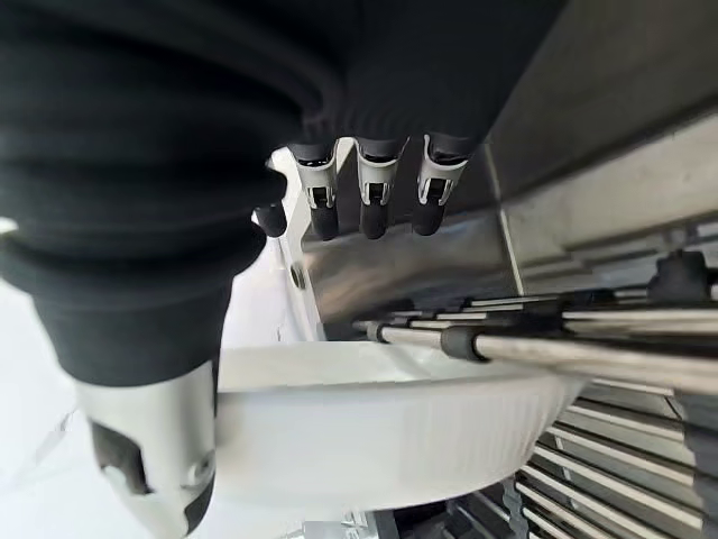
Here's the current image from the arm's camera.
[request] Need the camera-distance difference: the surface at <522, 435> minus the surface at <187, 308>.
Options: 9.0 centimeters | 3.4 centimeters | 14.6 centimeters | 5.5 centimeters
[reply] 5.5 centimeters
[request] Need the camera-distance difference: the surface at <647, 521> minus the surface at <458, 375>.
Options: 10.8 centimeters | 39.5 centimeters | 20.7 centimeters | 5.7 centimeters
[reply] 5.7 centimeters
[request] Camera-to-surface at <585, 363> range?
Options: 7.8 centimeters | 4.4 centimeters | 13.8 centimeters
[reply] 7.8 centimeters
[request] camera to the surface at <480, 88> distance pls
Options: 3.9 centimeters | 7.4 centimeters
[reply] 7.4 centimeters
[request] Could you estimate how far the surface at <490, 69> is from the camera?
Options: 28.1 centimeters | 17.5 centimeters | 6.8 centimeters | 11.0 centimeters
[reply] 6.8 centimeters
[request] How far apart, point to point, are the surface at <490, 69> and the surface at <187, 308>?
Options: 7.2 centimeters | 3.4 centimeters | 1.6 centimeters | 0.8 centimeters
[reply] 7.2 centimeters
[request] dist the surface at <522, 435> to the surface at <585, 363>?
Options: 12.3 centimeters | 7.8 centimeters | 19.4 centimeters | 4.9 centimeters
[reply] 4.9 centimeters
[request] Give an estimate of the distance between the surface at <480, 88> and the surface at <458, 375>.
Options: 15.6 centimeters | 60.8 centimeters | 30.8 centimeters | 7.9 centimeters
[reply] 7.9 centimeters
